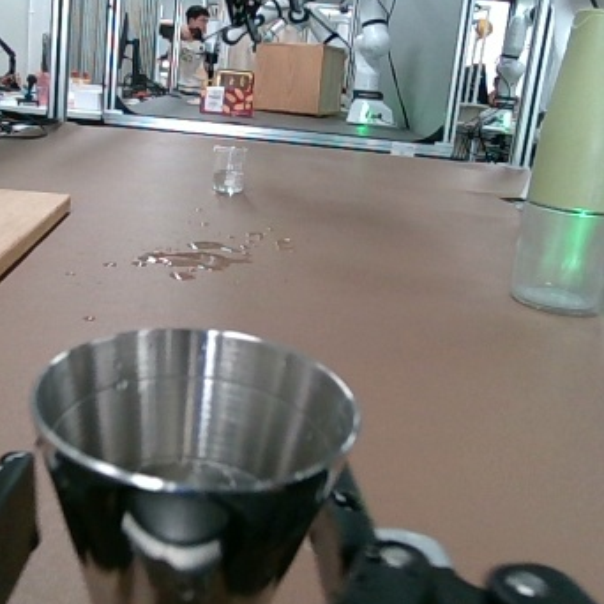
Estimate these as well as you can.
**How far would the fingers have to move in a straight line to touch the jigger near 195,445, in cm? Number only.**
1.2

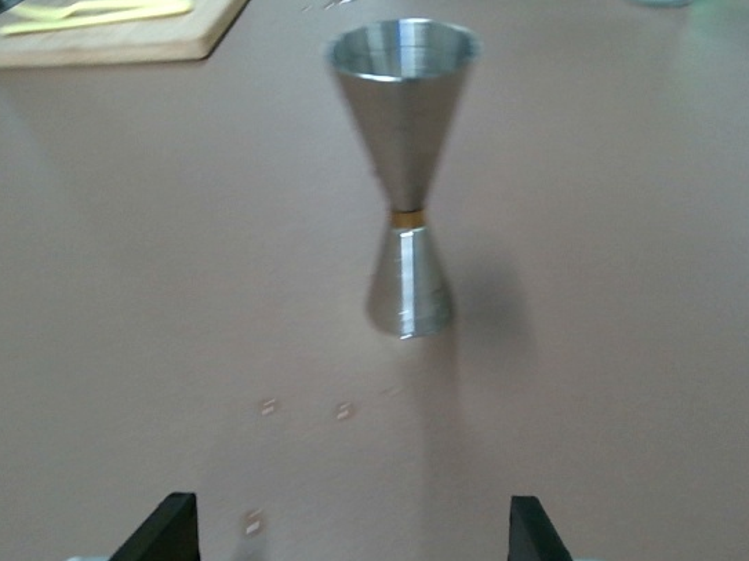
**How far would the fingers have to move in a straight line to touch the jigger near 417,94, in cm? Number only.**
12.4

